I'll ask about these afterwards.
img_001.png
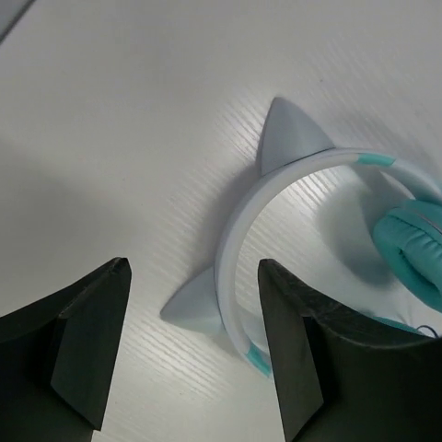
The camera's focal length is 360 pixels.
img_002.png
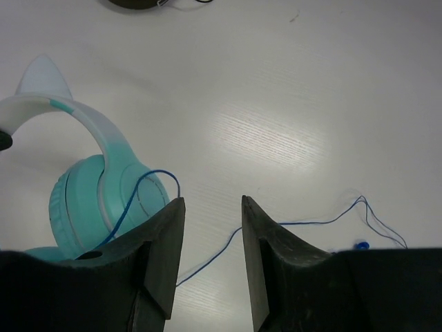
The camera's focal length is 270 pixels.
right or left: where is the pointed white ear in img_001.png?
Right
